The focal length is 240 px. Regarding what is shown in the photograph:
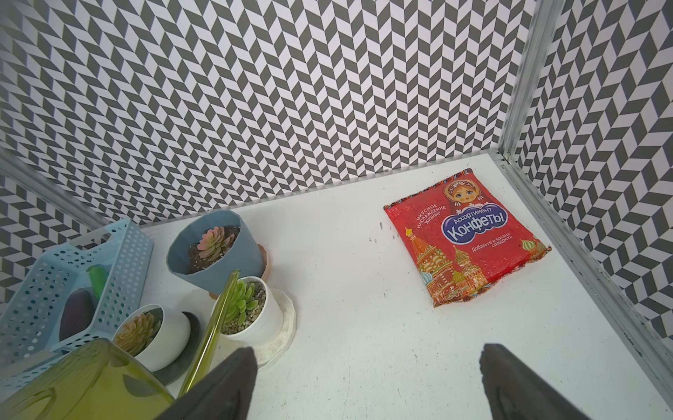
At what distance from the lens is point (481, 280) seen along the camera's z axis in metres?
0.39

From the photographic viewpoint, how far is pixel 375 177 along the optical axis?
66.5 centimetres

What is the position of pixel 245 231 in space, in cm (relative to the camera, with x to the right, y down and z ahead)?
(-20.2, 2.2, 44.3)

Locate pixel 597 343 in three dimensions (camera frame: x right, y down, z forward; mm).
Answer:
(351, 167, 337)

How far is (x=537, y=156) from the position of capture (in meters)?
0.55

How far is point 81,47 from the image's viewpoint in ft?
1.38

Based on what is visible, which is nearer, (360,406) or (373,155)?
(360,406)

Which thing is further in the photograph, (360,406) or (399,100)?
(399,100)

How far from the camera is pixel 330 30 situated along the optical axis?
1.432ft

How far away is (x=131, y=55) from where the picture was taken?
437 mm

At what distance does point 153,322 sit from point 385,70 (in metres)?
0.63

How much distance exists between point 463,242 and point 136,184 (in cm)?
81.5

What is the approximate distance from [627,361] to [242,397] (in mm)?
493

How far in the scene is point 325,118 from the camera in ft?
1.80

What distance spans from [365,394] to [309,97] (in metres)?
0.53

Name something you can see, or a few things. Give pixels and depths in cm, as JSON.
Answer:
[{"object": "blue pot", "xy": [218, 266], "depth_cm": 40.2}, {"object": "red candy bag", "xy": [462, 236], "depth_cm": 42.8}, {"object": "green succulent", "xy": [242, 301], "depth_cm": 36.9}, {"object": "eggplant", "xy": [76, 312], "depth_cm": 49.8}]

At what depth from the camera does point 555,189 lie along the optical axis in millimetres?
520

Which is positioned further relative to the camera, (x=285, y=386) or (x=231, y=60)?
(x=231, y=60)
